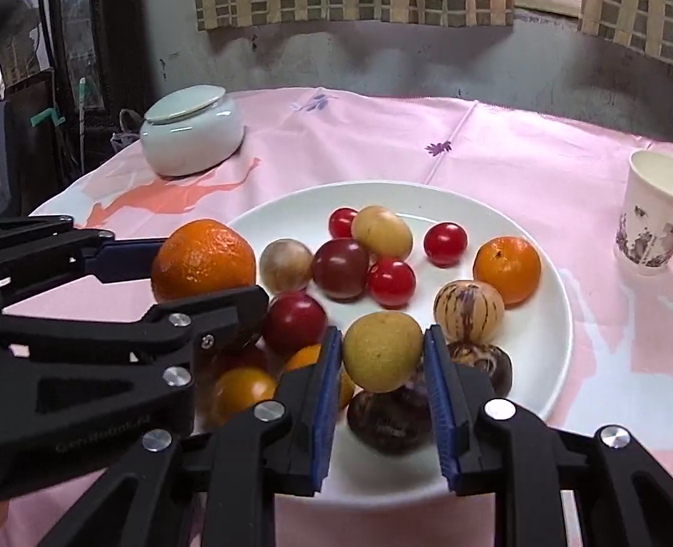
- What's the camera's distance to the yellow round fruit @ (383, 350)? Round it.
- It's about 11 cm away.
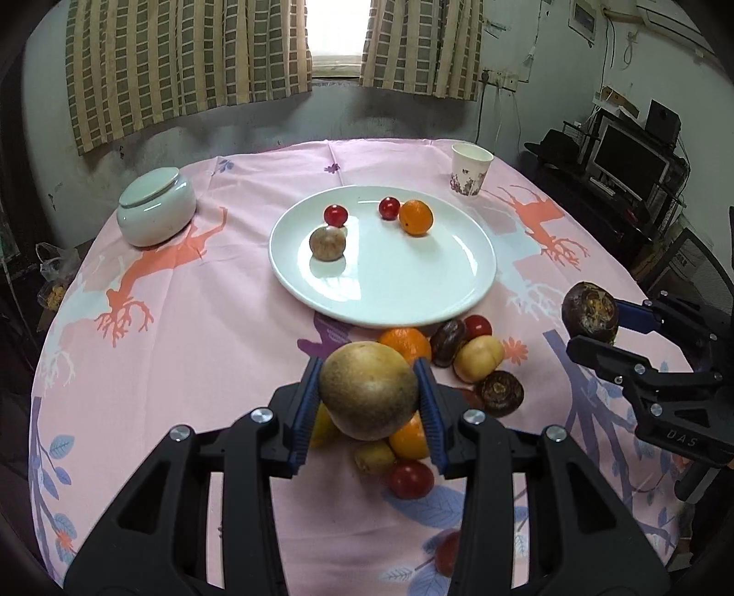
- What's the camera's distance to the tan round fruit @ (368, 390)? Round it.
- It's about 10 cm away.
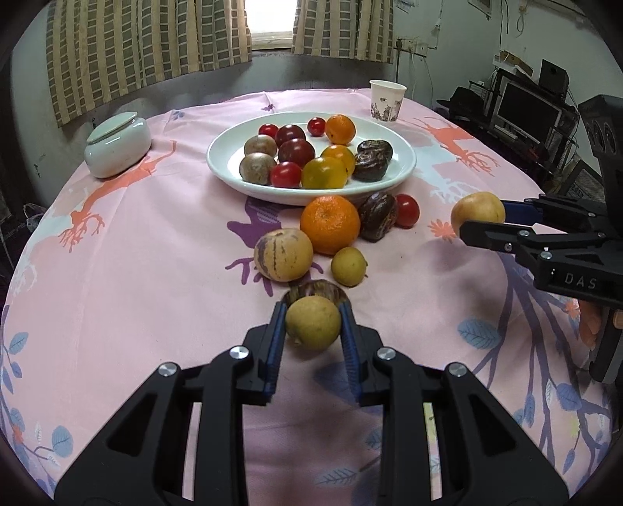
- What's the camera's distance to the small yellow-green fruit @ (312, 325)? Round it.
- It's about 10 cm away.
